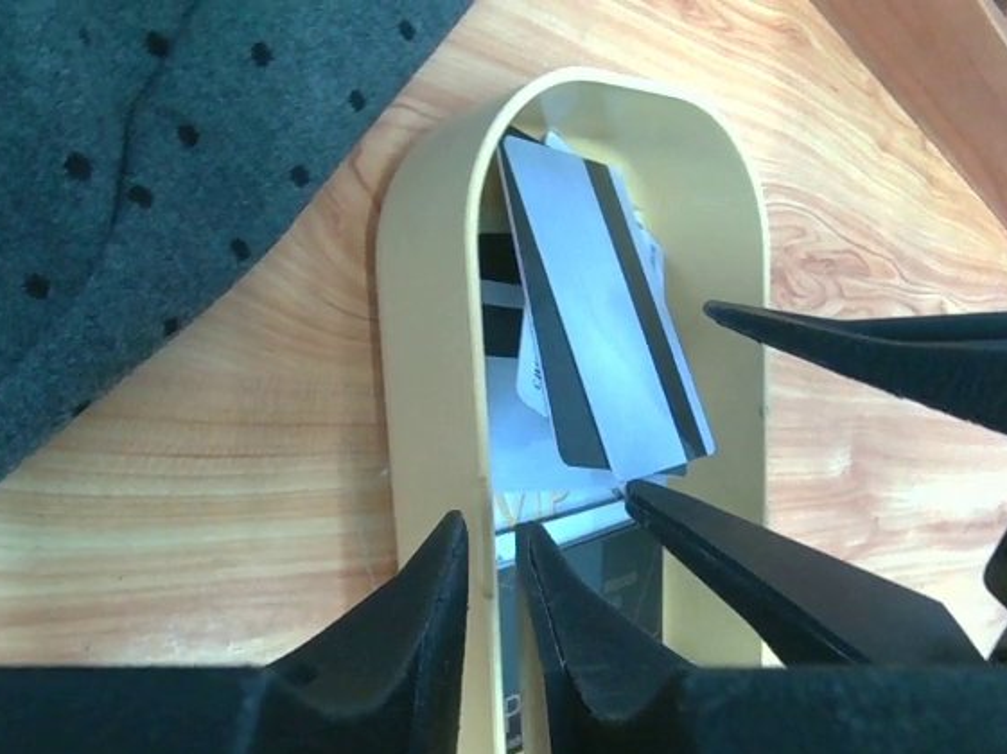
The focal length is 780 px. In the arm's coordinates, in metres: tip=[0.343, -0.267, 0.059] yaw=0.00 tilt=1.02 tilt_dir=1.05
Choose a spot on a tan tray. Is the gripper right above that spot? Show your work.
Tan tray: pixel (641, 126)
Spot straight below the gripper: (363, 506)
Gap right in the image ≈ 0.066 m
Gap up in the image ≈ 0.099 m
Image right, in the arm's axes = (cos(yaw), sin(yaw)) = (cos(0.00), sin(0.00)) = (1.000, 0.000)
Image up, in the arm's axes = (-sin(yaw), cos(yaw)) = (0.000, 1.000)
Move = gap right * image right + gap up * image up = 0.066 * (1.000, 0.000) + 0.099 * (0.000, 1.000) = (0.066, 0.099) m
Target = tip + move = (0.343, -0.267) + (0.066, 0.099) = (0.409, -0.168) m
Length of the move = sqrt(0.066^2 + 0.099^2) = 0.119 m
Lined up (within 0.02 m)? 0.119 >= 0.02, so no
